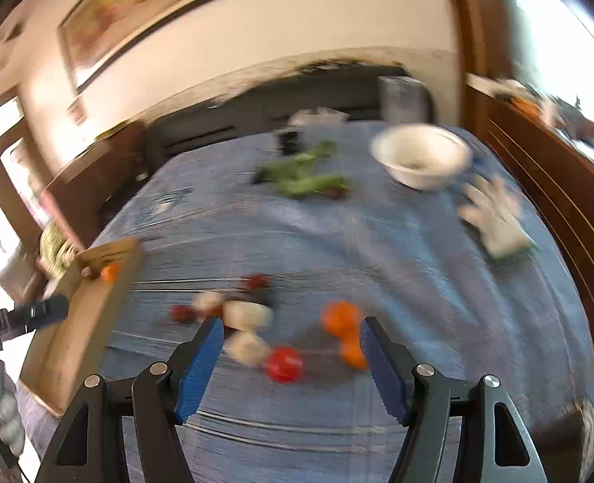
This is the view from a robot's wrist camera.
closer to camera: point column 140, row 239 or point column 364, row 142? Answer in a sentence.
In this photo, of point column 140, row 239 and point column 364, row 142, the one closer to the camera is point column 140, row 239.
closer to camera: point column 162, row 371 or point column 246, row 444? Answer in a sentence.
In this photo, of point column 162, row 371 and point column 246, row 444, the one closer to the camera is point column 162, row 371.
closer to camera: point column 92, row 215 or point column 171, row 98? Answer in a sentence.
In this photo, of point column 92, row 215 and point column 171, row 98, the one closer to the camera is point column 92, row 215.
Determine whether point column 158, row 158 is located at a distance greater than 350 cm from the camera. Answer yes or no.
no
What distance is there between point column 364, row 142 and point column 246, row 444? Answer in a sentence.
The estimated distance from point column 246, row 444 to point column 364, row 142 is 54.1 cm.
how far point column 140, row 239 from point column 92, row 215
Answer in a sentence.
A straight line from point column 140, row 239 to point column 92, row 215 would be 134.9 cm long.
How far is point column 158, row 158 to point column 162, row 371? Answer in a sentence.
The 3D distance between point column 158, row 158 and point column 162, row 371 comes to 181.2 cm.
